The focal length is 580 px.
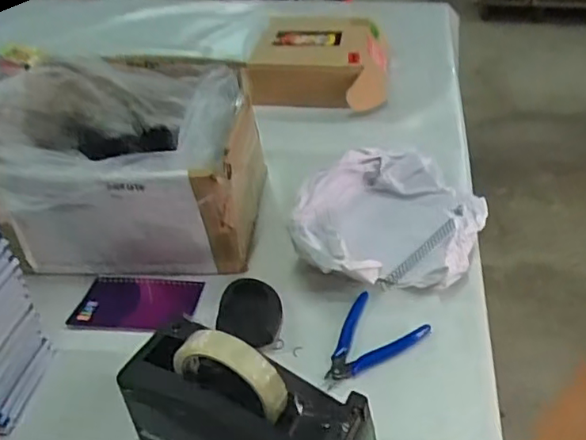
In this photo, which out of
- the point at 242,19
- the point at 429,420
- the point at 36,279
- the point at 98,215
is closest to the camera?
the point at 429,420

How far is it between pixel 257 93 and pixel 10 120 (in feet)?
1.421

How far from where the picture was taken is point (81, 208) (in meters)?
0.649

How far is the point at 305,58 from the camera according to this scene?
1.173 metres

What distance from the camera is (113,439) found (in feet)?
1.815

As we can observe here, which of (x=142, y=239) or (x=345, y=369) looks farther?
(x=142, y=239)

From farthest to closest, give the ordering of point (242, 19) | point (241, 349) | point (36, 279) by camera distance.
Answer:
point (242, 19), point (36, 279), point (241, 349)

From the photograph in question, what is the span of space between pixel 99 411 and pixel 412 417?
0.966 feet

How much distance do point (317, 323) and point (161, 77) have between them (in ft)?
1.405

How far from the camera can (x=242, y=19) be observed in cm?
212.6

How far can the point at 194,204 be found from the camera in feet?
2.045

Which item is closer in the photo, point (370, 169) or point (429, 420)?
point (429, 420)

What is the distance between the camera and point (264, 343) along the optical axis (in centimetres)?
60.1

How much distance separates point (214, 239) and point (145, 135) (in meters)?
0.264

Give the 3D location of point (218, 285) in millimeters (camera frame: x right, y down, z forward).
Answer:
(-87, 78, 720)

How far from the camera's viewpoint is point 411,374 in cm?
57.3

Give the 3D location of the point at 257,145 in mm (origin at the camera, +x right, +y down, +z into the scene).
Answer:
(-47, -102, 803)

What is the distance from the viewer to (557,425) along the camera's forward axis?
0.363m

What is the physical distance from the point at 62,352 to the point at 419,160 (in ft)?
1.627

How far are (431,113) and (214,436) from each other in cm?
69.0

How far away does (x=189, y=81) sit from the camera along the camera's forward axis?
82.7 centimetres

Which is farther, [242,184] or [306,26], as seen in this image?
[306,26]

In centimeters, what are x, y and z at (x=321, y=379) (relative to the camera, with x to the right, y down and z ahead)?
(2.8, 15.5, 57.7)
